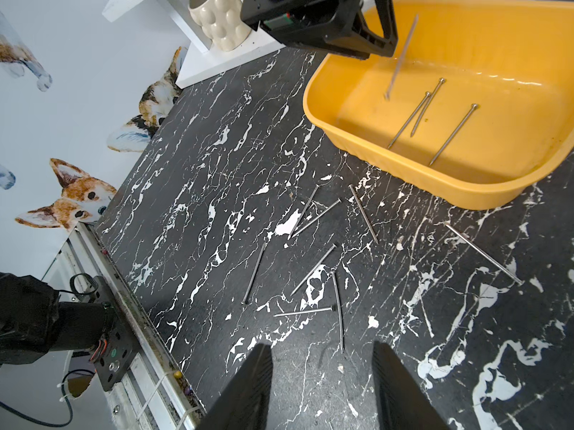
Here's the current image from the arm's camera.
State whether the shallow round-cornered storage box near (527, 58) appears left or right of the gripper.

Right

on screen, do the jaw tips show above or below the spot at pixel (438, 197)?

Below

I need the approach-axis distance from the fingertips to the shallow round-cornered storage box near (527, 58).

Approximately 203 millimeters

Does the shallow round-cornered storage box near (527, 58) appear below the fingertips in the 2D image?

No

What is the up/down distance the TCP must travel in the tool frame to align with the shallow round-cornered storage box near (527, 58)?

Up 111 millimeters

